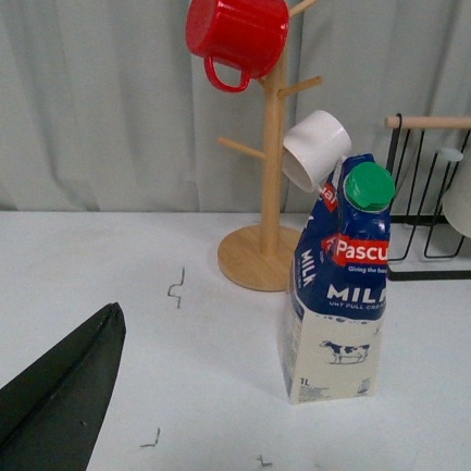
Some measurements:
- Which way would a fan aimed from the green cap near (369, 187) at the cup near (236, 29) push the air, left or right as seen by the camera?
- Left.
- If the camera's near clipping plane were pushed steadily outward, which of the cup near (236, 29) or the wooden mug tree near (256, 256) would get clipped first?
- The cup.
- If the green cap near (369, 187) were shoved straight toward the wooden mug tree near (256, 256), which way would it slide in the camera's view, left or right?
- Left.
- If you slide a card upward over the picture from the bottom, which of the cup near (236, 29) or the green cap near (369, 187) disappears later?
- The cup.
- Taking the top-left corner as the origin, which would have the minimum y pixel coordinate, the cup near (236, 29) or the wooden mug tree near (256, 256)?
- The cup.
